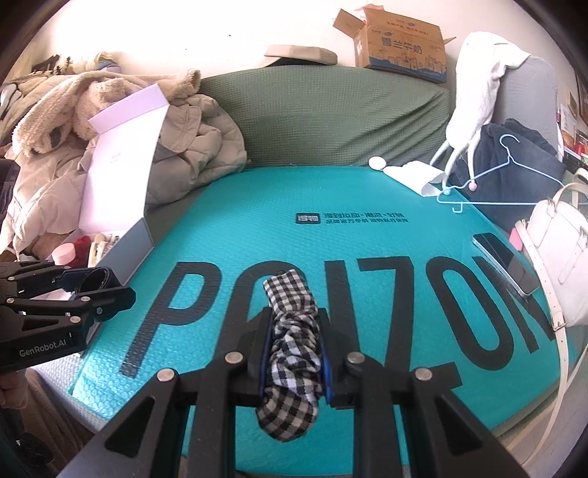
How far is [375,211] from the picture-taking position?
1.231 ft

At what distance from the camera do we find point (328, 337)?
0.292 ft

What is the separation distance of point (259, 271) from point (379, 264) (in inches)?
5.79

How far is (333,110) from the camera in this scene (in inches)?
22.46

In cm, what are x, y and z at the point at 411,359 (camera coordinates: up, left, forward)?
(-9.2, -10.4, 16.1)

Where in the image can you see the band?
(93,279)

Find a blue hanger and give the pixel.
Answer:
(504, 176)

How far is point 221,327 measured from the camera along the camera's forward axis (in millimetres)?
206

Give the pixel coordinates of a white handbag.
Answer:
[562, 250]

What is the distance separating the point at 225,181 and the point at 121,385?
1.686 ft

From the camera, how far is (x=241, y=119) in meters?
0.59

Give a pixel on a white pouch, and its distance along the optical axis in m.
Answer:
(415, 176), 0.456 m

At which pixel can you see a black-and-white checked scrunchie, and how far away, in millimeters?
(291,353), 82 millimeters

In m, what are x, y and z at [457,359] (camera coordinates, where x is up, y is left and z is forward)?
(-0.097, -0.151, 0.149)

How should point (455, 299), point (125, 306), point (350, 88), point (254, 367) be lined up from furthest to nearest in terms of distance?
1. point (350, 88)
2. point (455, 299)
3. point (125, 306)
4. point (254, 367)

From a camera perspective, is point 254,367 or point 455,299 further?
point 455,299

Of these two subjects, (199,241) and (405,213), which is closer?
(199,241)

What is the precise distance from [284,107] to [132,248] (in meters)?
0.56

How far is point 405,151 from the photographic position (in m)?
0.63

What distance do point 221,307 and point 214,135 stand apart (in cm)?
50.9

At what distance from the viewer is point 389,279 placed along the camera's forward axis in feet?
0.79

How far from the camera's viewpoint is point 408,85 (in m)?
0.49

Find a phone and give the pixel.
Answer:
(508, 263)
